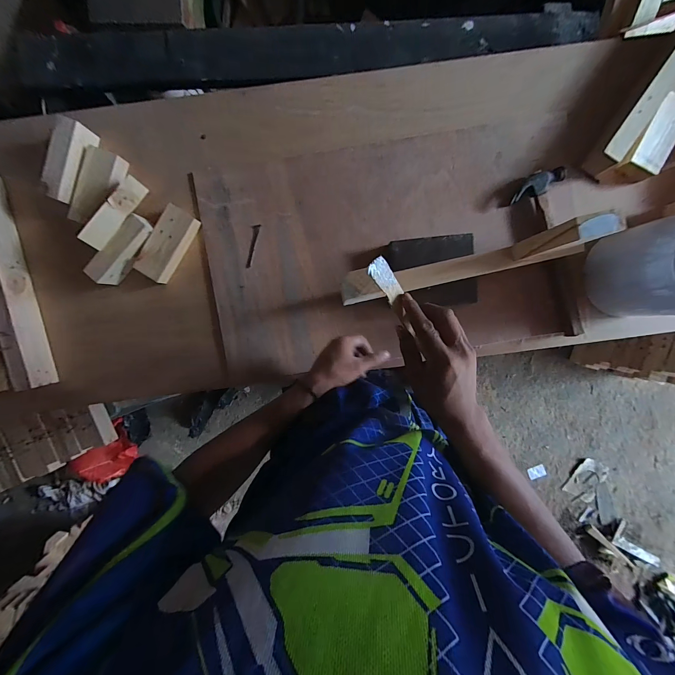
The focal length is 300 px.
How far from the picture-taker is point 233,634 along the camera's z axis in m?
0.155

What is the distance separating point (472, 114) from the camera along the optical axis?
1.997ft

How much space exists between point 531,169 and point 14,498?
2.676 m

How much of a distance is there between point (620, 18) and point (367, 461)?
1.444 metres

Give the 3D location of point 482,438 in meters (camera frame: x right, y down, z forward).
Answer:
(0.166, 0.115, 0.346)

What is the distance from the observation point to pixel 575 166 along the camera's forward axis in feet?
2.017

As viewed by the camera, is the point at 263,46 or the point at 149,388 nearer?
the point at 263,46

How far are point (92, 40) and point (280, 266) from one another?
0.611m

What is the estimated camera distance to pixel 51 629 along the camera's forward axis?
0.564 ft

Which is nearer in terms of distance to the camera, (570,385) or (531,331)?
(531,331)

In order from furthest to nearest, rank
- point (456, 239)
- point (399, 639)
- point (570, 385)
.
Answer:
1. point (570, 385)
2. point (456, 239)
3. point (399, 639)

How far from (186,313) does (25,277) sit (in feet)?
1.070

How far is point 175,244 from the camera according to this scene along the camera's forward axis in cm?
60.1

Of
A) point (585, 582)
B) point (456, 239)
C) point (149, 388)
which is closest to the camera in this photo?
point (585, 582)

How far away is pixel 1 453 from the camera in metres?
0.930

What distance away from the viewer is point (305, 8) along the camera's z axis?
1.214m

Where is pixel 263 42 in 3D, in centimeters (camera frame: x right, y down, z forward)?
(-14.4, -57.4, 58.9)

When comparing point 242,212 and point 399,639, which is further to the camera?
point 242,212

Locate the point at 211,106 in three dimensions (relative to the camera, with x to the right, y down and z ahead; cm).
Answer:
(-24.7, -45.3, 59.5)

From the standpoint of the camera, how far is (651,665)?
0.263 m

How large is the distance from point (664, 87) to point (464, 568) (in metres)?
0.872

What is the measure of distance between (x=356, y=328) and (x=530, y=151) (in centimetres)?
49.6

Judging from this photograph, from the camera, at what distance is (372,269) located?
0.333 metres
